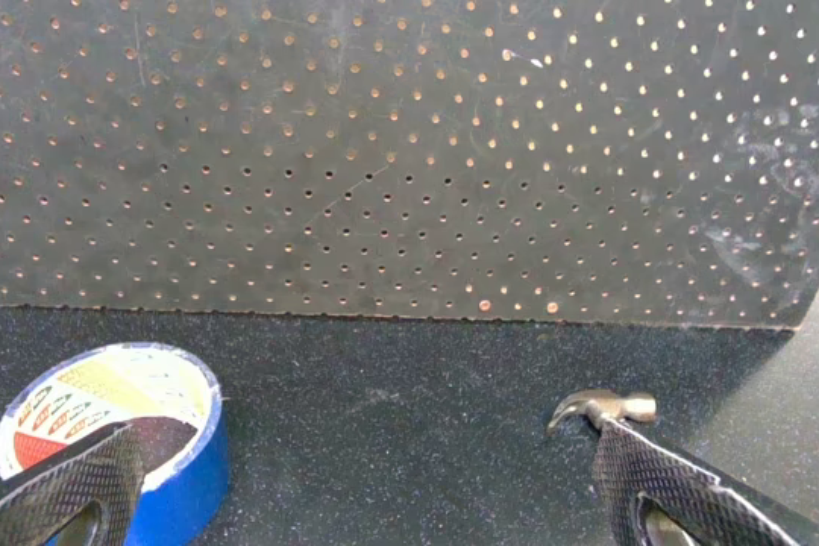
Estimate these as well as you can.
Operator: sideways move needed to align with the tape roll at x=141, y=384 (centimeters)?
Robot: 12 centimeters left.
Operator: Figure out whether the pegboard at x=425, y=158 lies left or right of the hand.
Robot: Right.
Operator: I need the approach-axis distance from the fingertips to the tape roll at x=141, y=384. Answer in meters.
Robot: About 0.10 meters.
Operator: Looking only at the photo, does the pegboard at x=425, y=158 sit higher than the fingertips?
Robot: Yes.
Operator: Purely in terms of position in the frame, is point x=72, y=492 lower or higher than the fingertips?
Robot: Lower.
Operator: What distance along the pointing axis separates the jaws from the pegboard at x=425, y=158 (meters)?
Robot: About 0.23 meters.
